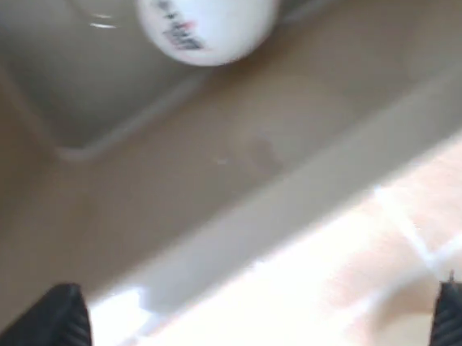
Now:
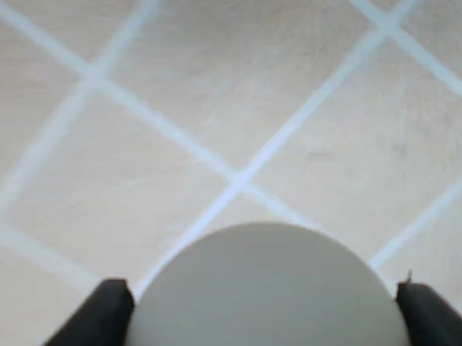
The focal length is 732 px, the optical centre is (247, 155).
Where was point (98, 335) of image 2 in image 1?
on the gripper
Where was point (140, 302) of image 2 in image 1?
on the gripper
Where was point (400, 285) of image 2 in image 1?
on the gripper
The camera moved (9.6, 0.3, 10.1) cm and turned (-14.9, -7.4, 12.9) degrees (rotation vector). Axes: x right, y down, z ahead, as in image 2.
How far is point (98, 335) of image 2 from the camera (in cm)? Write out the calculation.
In image 1: it moves with the camera, so can't triangulate
Depth by eye ~ 9.6 cm
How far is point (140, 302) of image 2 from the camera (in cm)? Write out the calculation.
In image 1: it moves with the camera, so can't triangulate
Depth by eye ~ 10.1 cm
